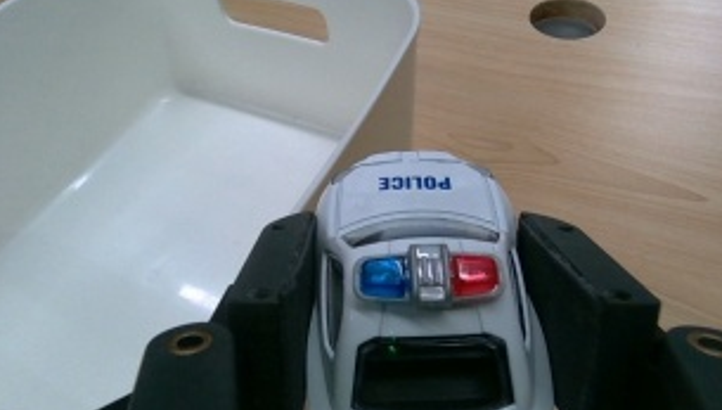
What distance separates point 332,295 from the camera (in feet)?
0.29

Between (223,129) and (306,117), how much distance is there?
0.05 meters

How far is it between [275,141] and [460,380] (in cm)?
24.7

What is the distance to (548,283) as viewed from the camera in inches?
3.35

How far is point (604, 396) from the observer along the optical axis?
2.86 inches

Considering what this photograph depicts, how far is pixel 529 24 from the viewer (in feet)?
1.15

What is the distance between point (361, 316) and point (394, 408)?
0.01m

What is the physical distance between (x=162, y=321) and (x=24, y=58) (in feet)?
0.50

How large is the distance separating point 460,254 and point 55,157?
0.28m

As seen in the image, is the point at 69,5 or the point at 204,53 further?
the point at 204,53

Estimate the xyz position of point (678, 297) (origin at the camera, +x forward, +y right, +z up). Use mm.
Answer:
(217, 138, -40)

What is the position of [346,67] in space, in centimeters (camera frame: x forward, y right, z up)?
(27.0, -0.7, 7.1)

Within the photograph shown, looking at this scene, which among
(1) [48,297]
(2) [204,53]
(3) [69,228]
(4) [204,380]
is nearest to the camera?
(4) [204,380]

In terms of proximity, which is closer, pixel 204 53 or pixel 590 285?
pixel 590 285

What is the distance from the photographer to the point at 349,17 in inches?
9.81

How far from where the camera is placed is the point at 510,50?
33.5cm

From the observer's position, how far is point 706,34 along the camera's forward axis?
0.32 meters

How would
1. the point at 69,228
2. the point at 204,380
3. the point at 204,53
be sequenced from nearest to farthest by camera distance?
1. the point at 204,380
2. the point at 69,228
3. the point at 204,53

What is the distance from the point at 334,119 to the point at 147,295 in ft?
0.45

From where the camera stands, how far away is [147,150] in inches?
12.43

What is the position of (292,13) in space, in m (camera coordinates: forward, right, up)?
(0.391, -0.051, 0.143)

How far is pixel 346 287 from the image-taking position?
0.273 feet
